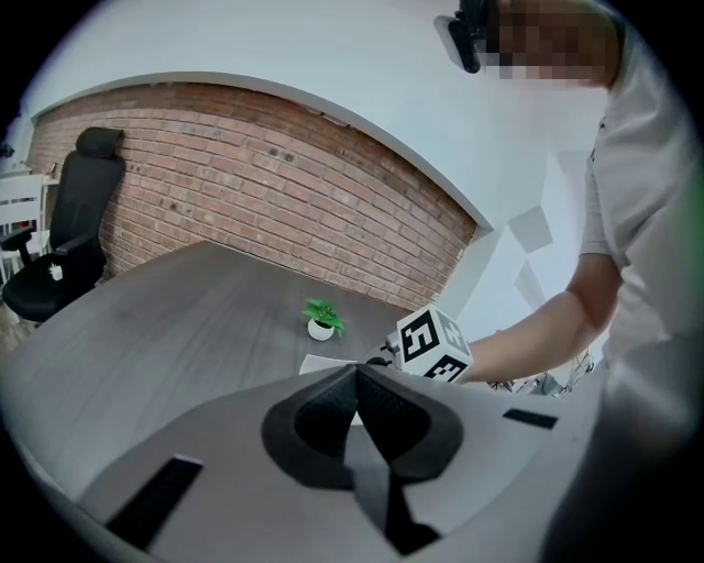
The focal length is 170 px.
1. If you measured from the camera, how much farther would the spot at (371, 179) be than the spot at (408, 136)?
Approximately 16.2 centimeters.
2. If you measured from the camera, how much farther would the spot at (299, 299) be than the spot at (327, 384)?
Approximately 44.7 centimeters.
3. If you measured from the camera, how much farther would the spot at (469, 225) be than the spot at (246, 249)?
Approximately 20.4 centimeters.
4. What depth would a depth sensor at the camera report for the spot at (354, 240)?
Approximately 75.1 centimeters.
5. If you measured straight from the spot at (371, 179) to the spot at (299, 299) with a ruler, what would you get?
Approximately 58.7 centimeters.
